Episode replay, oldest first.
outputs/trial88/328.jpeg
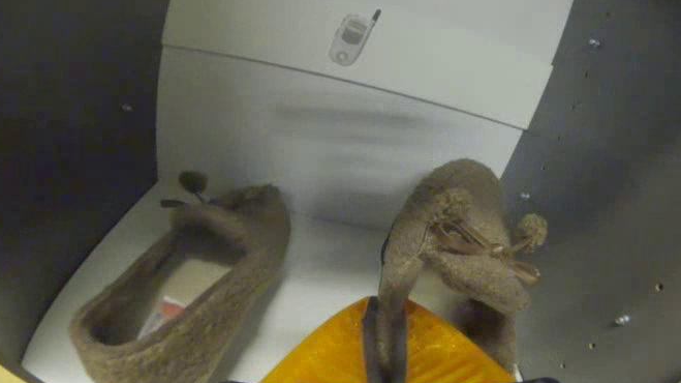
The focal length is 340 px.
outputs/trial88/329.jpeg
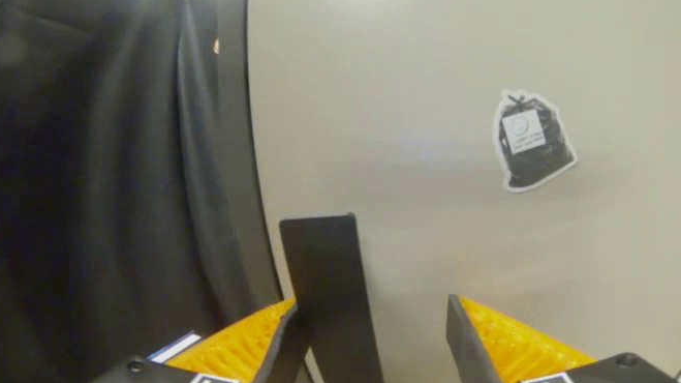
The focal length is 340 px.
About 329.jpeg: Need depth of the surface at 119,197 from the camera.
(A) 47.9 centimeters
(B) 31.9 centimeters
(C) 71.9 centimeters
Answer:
C
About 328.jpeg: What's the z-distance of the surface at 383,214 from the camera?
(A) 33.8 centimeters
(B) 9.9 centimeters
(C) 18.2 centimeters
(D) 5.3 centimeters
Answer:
A
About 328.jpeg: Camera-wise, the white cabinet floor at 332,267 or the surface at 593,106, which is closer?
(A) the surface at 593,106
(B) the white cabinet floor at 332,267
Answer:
A
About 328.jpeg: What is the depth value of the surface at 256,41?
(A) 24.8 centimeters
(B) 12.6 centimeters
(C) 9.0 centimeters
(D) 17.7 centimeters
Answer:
A
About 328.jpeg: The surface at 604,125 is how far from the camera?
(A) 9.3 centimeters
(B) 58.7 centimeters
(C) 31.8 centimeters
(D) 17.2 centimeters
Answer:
D
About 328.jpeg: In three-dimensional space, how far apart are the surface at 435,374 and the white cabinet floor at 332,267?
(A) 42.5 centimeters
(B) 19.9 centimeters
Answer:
B
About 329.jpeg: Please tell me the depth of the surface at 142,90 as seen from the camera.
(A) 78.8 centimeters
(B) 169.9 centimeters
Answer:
A
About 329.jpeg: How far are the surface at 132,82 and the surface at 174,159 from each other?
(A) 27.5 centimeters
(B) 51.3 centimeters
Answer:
A
